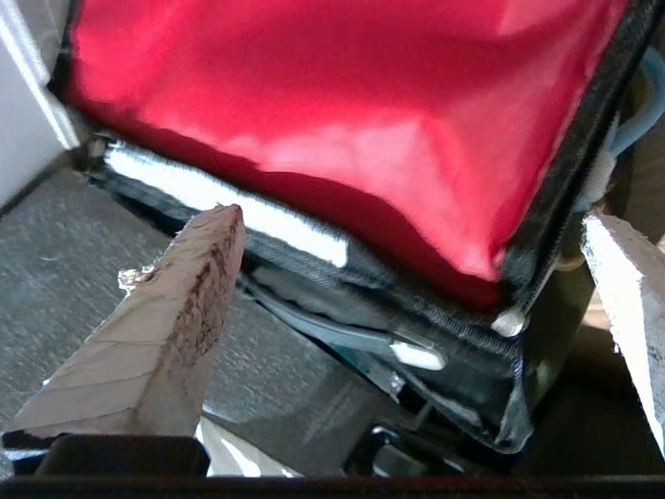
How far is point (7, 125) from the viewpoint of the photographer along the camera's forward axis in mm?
644

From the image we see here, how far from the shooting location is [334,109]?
0.19 meters

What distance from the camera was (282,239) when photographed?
207 millimetres

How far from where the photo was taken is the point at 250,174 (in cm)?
21.6

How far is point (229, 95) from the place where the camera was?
0.725ft

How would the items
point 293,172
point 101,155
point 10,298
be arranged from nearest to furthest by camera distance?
point 293,172 < point 101,155 < point 10,298

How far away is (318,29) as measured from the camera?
19.5 cm

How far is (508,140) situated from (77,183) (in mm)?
811

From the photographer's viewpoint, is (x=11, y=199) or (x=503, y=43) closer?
(x=503, y=43)

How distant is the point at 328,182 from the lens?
193 millimetres

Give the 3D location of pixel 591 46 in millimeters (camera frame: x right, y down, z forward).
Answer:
(85, -67, 138)

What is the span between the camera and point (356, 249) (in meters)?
0.18

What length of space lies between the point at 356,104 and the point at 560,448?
1.404 feet

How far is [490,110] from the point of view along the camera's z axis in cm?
15.4

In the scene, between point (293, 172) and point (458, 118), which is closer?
point (458, 118)

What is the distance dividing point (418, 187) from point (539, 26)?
0.227 feet

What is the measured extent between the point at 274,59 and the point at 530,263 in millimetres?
144

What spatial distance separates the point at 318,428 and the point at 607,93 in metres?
0.87

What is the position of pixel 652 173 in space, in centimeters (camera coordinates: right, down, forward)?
(18.7, -4.4, 24.2)

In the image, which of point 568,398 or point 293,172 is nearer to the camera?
point 293,172

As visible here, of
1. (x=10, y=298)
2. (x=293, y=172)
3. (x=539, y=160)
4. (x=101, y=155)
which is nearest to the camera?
(x=539, y=160)

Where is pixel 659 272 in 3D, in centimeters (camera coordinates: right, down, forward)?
(7.0, 0.5, 8.9)

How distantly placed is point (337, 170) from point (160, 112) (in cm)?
12.2
